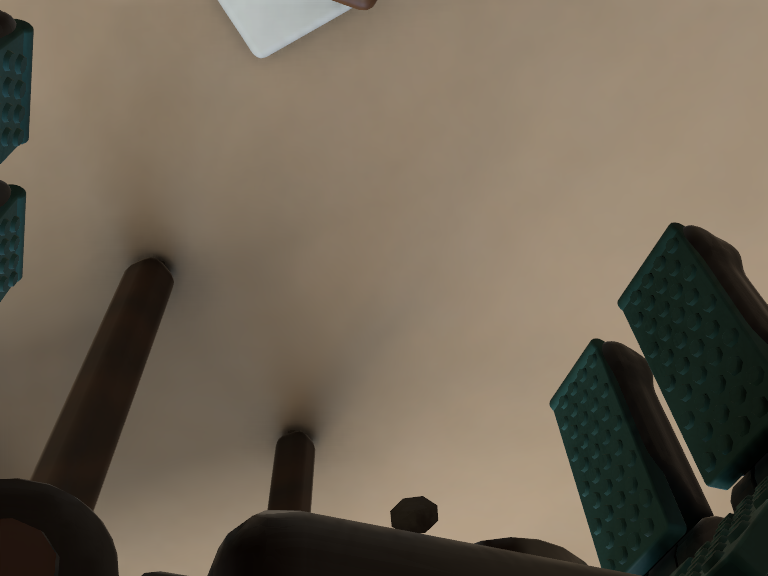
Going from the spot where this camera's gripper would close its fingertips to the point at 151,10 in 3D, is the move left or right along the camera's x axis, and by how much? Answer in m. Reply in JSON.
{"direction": "left", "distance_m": 0.121}

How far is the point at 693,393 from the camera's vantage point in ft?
0.380

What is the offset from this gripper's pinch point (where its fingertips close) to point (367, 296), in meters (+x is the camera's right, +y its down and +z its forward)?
(-0.004, 0.014, 0.387)

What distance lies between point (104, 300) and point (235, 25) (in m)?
0.236

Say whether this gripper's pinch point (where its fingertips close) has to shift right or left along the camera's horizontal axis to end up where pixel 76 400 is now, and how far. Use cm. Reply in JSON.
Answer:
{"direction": "left", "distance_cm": 15.8}

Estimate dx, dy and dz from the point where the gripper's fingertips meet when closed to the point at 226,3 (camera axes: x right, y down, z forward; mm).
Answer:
(-75, -143, 243)

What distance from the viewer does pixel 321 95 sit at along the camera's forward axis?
0.429 meters

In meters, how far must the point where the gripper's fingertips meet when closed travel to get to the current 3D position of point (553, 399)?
0.060

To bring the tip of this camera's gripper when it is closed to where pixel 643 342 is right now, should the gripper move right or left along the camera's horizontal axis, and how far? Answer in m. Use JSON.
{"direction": "right", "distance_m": 0.056}

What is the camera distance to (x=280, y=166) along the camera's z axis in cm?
45.7

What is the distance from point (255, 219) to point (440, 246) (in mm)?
128

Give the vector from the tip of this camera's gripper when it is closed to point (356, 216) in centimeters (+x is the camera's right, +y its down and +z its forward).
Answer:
(-1.0, -4.0, 34.5)

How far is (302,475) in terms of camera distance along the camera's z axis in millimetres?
569

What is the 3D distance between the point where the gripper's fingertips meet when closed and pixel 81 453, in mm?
279

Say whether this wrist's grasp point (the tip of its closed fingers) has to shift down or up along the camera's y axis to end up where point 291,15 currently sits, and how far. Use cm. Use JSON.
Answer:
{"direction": "up", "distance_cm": 13.8}

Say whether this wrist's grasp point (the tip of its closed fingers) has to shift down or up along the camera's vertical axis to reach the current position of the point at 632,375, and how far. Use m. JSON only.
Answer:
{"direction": "down", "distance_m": 0.025}

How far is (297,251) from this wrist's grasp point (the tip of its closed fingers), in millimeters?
366

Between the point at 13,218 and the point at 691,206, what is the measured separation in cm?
45.0

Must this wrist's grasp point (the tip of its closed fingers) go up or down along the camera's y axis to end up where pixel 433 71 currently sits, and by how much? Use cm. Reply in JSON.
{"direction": "up", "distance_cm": 12.0}

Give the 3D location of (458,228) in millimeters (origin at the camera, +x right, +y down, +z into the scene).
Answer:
(51, -41, 488)
